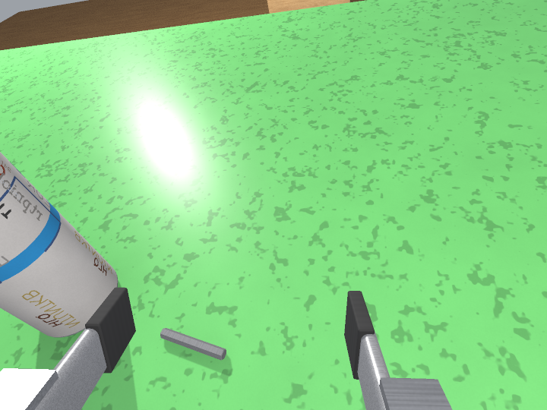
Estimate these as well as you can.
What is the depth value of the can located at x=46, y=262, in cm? The can located at x=46, y=262 sits about 16.8 centimetres away.
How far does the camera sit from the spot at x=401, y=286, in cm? 19.0 centimetres.
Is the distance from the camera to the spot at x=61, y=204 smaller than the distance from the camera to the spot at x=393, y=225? No
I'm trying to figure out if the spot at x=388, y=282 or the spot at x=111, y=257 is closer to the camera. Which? The spot at x=388, y=282 is in front.
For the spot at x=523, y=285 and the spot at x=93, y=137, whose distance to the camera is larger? The spot at x=93, y=137 is further.
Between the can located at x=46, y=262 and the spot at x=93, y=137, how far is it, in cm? About 23.4 centimetres.
